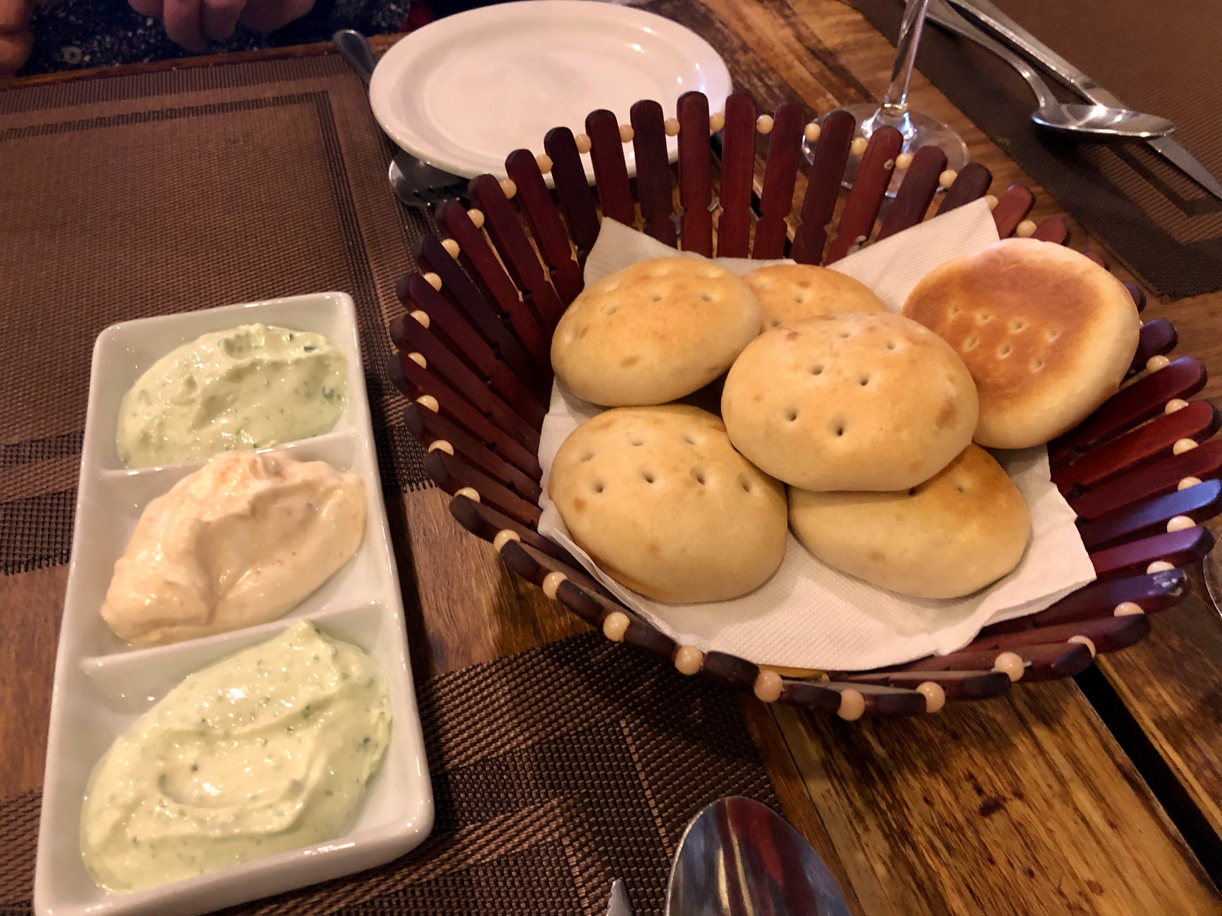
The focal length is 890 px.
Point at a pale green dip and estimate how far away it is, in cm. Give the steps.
Location: (240, 762)
Edge pixels: (86, 857), (381, 674)
Size in pixels = sqrt((381 - 86)^2 + (857 - 674)^2) = 347 px
Real size ≈ 8.8 cm
Depth = focal length * real size / size in pixels = 890 * 8.8 / 347 = 22.6 cm
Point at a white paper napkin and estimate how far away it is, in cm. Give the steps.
Location: (803, 582)
Edge pixels: (598, 240), (969, 640)
Size in pixels = sqrt((969 - 598)^2 + (640 - 240)^2) = 546 px
Real size ≈ 15.8 cm
Depth = focal length * real size / size in pixels = 890 * 15.8 / 546 = 25.8 cm
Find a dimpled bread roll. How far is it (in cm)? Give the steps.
Location: (850, 402)
Edge pixels: (721, 402), (976, 404)
Size in pixels = sqrt((976 - 721)^2 + (404 - 402)^2) = 255 px
Real size ≈ 7.2 cm
Depth = focal length * real size / size in pixels = 890 * 7.2 / 255 = 25.1 cm
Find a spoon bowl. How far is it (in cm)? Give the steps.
Location: (1101, 121)
Edge pixels: (1031, 114), (1175, 129)
Size in pixels = sqrt((1175 - 1031)^2 + (129 - 114)^2) = 145 px
Real size ≈ 6.7 cm
Depth = focal length * real size / size in pixels = 890 * 6.7 / 145 = 41.1 cm
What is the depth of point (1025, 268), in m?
0.279
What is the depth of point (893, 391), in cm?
24.7
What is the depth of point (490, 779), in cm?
23.8
